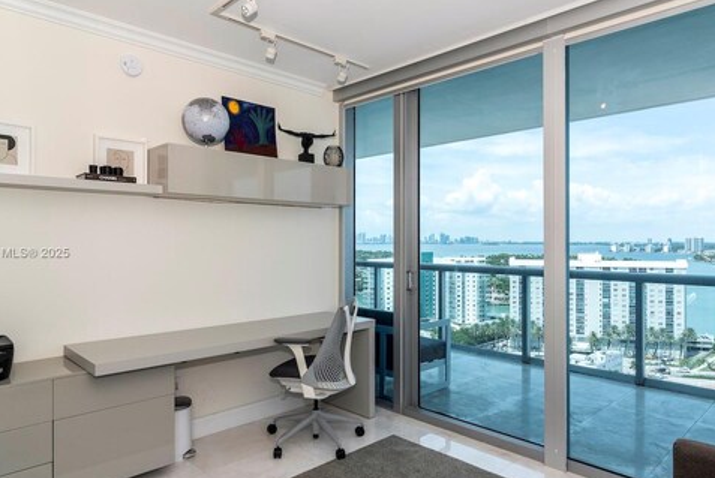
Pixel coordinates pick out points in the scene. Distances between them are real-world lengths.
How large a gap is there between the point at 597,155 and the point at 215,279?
2629mm

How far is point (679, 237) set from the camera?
2520 millimetres

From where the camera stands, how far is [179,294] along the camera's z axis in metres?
3.27

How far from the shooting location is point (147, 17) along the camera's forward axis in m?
2.92

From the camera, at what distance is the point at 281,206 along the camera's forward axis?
3.87m

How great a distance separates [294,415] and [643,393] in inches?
90.7

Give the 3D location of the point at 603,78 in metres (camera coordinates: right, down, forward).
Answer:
(1.42, -0.92, 2.81)

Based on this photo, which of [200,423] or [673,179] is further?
[200,423]

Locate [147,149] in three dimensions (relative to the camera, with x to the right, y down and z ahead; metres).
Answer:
(-1.37, -0.58, 3.14)

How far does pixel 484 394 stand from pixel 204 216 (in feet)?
7.88

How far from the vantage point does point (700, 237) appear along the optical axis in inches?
96.6

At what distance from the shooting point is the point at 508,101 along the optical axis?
3.29 metres

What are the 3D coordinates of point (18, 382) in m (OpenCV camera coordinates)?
(-1.60, 0.68, 2.24)

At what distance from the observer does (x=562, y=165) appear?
287 cm

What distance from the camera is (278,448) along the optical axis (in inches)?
118

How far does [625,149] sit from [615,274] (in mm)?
716

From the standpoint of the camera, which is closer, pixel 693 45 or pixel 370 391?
pixel 693 45

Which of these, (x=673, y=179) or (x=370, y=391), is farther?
(x=370, y=391)

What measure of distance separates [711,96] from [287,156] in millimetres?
2771

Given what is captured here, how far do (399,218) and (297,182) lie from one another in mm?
849

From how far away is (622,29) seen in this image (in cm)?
269
